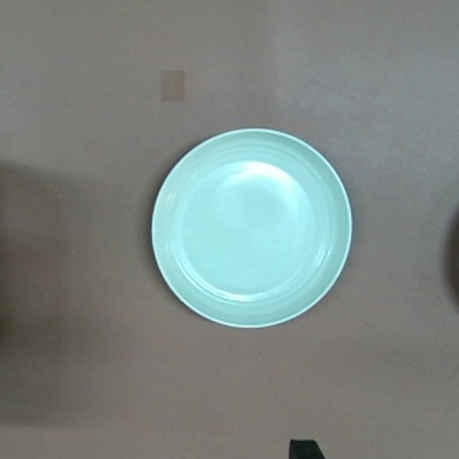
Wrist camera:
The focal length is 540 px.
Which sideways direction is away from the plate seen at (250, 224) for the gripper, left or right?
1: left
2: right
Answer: 1: left
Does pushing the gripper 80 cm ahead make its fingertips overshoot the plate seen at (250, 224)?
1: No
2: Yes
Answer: 2: Yes
